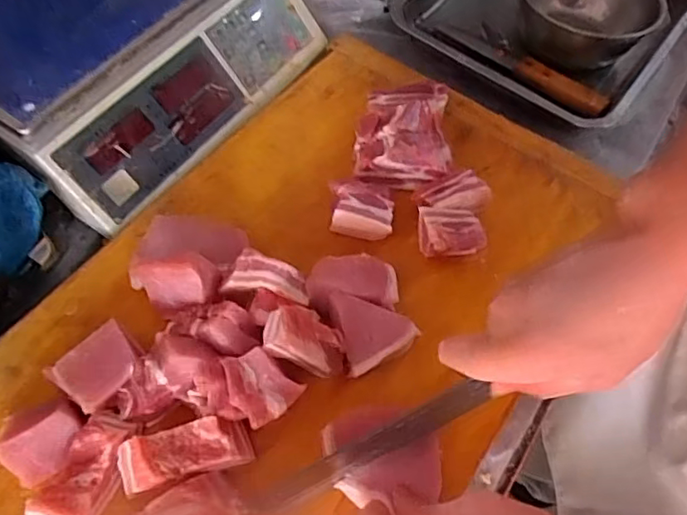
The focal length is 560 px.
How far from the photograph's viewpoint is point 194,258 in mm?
434

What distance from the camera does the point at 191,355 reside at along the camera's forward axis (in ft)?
1.303

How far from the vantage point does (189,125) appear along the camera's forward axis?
1.814ft

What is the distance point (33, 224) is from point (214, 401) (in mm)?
217

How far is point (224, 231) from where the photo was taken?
0.489 metres

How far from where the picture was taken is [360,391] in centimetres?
44.7

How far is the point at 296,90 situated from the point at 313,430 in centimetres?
35.1

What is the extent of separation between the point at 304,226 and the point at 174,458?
22.7 centimetres

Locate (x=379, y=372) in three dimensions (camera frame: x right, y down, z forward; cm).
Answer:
(2.9, 9.2, 45.1)

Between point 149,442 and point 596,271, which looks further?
point 149,442

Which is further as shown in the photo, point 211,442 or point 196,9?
point 196,9

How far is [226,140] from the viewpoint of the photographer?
0.557 m

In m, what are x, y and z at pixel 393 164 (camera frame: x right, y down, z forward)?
(0.046, -0.085, 0.515)

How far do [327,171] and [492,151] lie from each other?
169 mm

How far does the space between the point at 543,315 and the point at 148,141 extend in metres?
0.389

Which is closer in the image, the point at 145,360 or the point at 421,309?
the point at 145,360

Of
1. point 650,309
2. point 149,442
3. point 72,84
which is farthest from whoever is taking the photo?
point 72,84

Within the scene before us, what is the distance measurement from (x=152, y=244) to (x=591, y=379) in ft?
1.132

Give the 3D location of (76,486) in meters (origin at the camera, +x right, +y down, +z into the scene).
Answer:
(-0.174, 0.149, 0.367)

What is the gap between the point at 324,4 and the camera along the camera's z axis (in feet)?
2.216

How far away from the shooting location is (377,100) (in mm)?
557

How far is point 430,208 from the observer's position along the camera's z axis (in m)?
0.482

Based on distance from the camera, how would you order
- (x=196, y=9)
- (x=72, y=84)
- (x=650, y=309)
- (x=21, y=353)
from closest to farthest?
(x=650, y=309)
(x=21, y=353)
(x=72, y=84)
(x=196, y=9)
